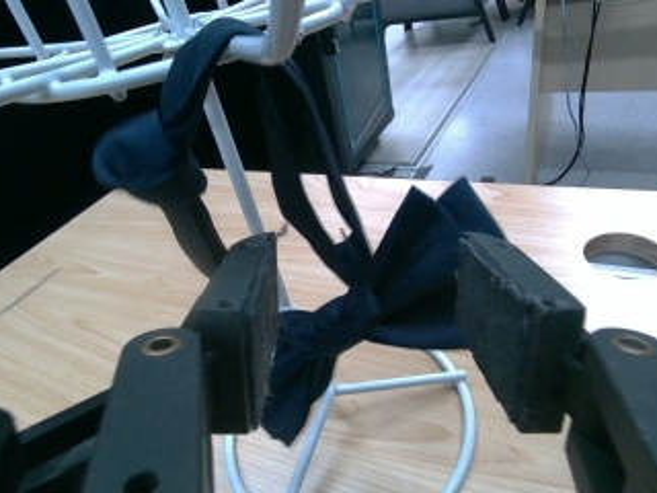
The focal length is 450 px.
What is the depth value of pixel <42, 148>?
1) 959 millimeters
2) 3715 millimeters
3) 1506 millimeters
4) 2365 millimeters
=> 1)
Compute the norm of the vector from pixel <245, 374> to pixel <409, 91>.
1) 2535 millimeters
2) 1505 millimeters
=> 1)
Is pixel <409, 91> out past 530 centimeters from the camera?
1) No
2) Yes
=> 1)
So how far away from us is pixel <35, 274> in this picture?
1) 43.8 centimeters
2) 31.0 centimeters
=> 1)
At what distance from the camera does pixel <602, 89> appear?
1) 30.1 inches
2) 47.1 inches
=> 2)
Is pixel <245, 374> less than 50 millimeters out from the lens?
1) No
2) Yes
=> 1)
